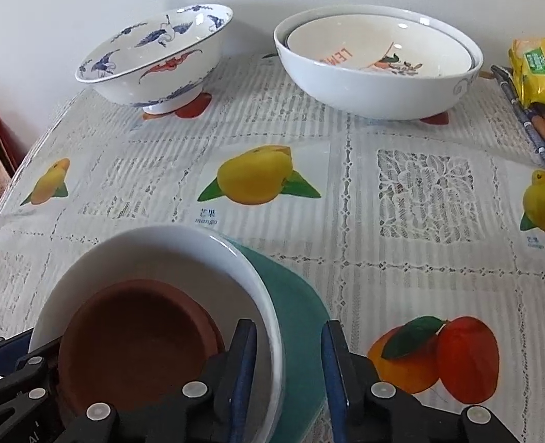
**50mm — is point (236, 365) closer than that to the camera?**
No.

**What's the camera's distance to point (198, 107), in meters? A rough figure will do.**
Close to 0.32m.

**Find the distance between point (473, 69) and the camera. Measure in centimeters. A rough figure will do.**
20cm or so.

